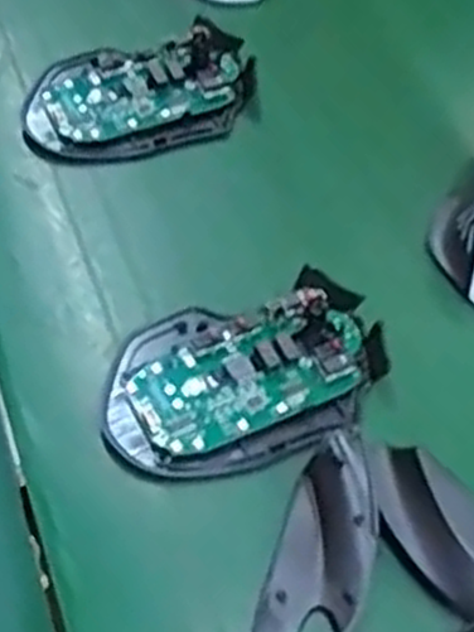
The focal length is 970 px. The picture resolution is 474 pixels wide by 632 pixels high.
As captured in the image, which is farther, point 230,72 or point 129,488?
point 230,72

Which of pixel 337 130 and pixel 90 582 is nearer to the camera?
pixel 90 582

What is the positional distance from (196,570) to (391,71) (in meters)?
0.286

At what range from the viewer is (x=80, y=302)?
412 millimetres

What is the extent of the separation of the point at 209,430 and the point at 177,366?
0.102ft

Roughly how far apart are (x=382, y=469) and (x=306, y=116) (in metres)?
0.197

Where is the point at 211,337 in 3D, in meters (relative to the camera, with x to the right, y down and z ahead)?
(-0.011, 0.009, 0.399)

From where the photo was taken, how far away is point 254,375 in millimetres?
390

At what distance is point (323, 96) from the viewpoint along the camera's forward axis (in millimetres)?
493

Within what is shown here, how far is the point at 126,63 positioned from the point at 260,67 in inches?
2.66

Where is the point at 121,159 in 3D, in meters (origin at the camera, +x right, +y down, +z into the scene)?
(-0.055, -0.075, 0.465)

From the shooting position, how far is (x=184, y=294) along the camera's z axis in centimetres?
42.6

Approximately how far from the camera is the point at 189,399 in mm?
382

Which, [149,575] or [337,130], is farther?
[337,130]

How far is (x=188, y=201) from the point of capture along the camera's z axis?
45.4 cm

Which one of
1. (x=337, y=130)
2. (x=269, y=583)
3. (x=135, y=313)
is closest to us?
(x=269, y=583)

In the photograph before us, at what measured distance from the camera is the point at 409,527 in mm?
355

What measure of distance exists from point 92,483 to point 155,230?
5.10 inches

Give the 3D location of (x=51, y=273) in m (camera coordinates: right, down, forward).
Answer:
(-0.082, -0.019, 0.422)

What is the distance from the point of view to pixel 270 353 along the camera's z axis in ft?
1.291

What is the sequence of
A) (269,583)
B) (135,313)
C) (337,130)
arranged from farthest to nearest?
(337,130) → (135,313) → (269,583)

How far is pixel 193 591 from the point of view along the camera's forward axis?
347 mm
